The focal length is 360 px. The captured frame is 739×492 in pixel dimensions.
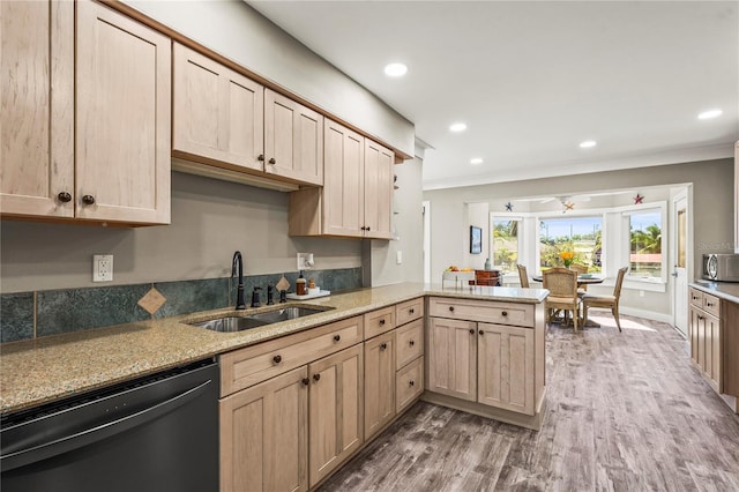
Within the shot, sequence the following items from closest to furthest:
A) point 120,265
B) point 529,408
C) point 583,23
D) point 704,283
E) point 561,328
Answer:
point 120,265 < point 583,23 < point 529,408 < point 704,283 < point 561,328

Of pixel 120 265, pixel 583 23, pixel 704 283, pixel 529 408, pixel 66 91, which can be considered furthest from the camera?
pixel 704 283

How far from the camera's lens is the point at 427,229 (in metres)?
6.81

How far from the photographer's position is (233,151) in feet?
6.04

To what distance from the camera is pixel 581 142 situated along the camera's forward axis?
4289mm

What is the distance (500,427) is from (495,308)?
2.80 ft

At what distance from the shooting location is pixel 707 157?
4.46 meters

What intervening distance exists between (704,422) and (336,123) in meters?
3.47

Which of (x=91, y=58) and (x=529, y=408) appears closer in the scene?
(x=91, y=58)

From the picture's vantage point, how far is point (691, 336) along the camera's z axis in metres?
3.79

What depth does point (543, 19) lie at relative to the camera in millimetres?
2037

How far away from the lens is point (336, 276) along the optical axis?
310 centimetres

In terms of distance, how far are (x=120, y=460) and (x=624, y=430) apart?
3027mm

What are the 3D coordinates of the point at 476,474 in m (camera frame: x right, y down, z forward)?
(0.61, 1.30, 2.08)

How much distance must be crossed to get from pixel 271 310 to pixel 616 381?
3397 mm

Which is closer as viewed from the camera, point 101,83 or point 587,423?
point 101,83

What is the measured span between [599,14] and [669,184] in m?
3.78

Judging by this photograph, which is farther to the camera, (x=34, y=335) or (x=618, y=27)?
(x=618, y=27)

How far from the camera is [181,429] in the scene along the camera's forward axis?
1.26 meters

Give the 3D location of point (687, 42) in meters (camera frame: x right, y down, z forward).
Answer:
(1.97, -1.26, 2.25)

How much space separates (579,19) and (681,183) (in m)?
3.83

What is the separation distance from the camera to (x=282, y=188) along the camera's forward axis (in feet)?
8.00

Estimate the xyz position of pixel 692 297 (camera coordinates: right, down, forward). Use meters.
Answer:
(3.29, 0.52, 3.71)
